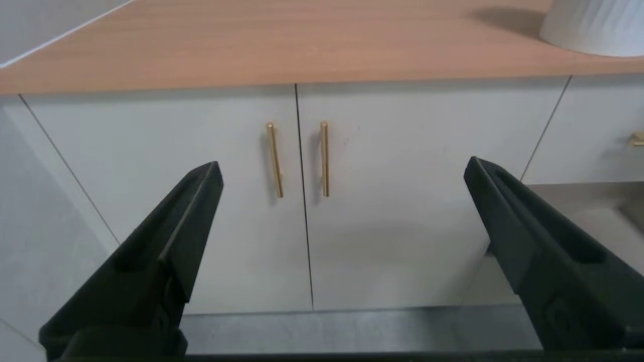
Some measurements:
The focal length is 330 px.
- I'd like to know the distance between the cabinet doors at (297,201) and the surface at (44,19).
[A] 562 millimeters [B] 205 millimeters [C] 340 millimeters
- A
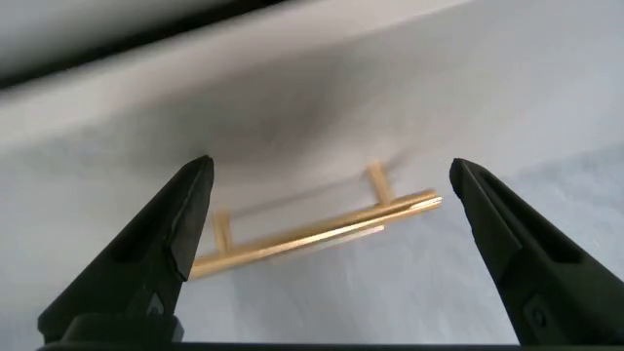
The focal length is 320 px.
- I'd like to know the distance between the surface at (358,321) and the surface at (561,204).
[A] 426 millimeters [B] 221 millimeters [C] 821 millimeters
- A
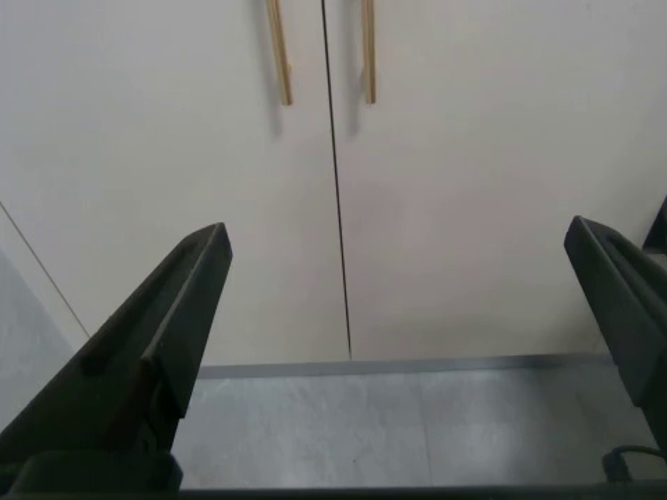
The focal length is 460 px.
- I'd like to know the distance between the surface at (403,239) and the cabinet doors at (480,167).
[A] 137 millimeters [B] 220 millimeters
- A
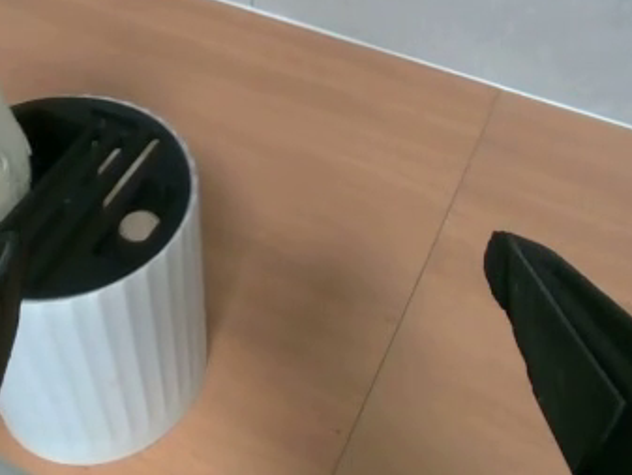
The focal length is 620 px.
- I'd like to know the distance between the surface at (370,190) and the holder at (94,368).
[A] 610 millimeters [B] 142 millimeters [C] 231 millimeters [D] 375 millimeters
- D
